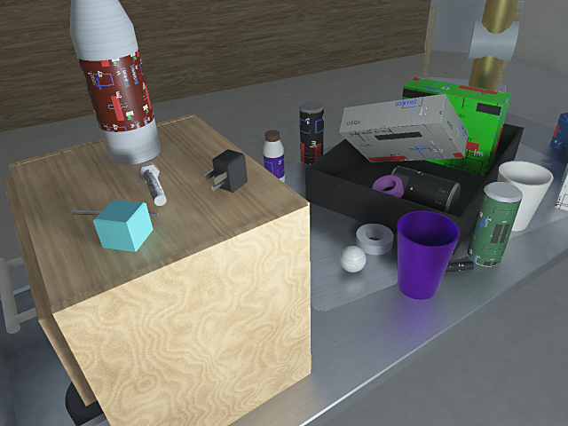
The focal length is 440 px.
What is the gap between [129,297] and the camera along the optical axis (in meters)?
0.343

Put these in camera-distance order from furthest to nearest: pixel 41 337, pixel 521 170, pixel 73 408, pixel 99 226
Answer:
pixel 521 170
pixel 41 337
pixel 73 408
pixel 99 226

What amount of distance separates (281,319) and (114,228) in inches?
8.16

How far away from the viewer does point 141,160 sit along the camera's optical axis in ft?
1.608

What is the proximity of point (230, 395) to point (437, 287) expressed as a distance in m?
0.343

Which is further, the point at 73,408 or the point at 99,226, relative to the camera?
the point at 73,408

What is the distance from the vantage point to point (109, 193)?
44.1 centimetres

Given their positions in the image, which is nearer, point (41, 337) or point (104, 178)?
point (104, 178)

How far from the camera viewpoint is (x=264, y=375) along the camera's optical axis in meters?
0.506

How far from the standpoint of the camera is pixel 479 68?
110.1 cm

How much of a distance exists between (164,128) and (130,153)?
0.095 metres

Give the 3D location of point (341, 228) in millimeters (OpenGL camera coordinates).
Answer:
(106, -29, -806)

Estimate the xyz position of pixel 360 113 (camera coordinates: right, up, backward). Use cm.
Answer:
(15.3, 19.8, -86.6)

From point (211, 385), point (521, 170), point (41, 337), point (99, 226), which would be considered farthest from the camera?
point (521, 170)

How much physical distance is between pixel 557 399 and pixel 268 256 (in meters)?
1.373

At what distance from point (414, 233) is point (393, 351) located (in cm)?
18.1

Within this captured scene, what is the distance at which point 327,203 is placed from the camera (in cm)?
85.1

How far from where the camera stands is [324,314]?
64.2 cm

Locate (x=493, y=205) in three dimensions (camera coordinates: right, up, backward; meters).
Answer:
(0.308, 0.011, -0.643)

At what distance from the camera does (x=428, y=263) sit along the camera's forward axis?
1.973ft

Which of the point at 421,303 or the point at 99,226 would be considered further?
the point at 421,303

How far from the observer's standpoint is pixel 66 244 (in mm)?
377

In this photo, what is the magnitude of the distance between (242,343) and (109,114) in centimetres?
27.6
